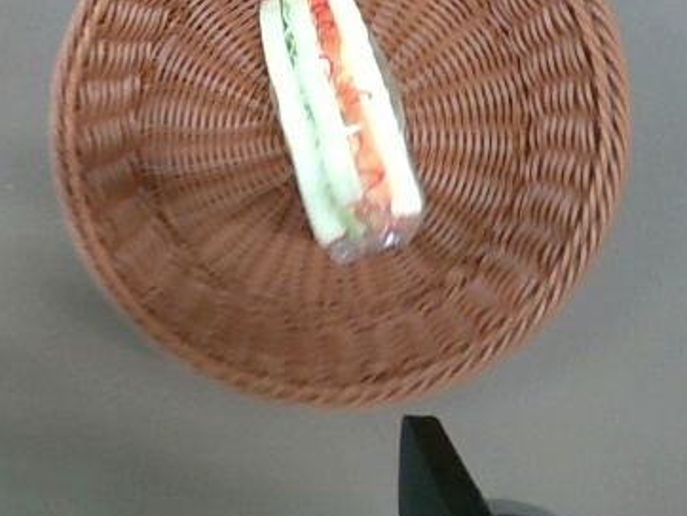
1. Depth estimate for the spot at pixel (86, 156), please. (in mm) Number only.
376
2. Distance, the spot at pixel (31, 222) to the spot at pixel (407, 357), in mm? Number only.
237
3. What is the direct line distance between the spot at pixel (86, 156) and the spot at pixel (186, 321), in mm? Number only.
107
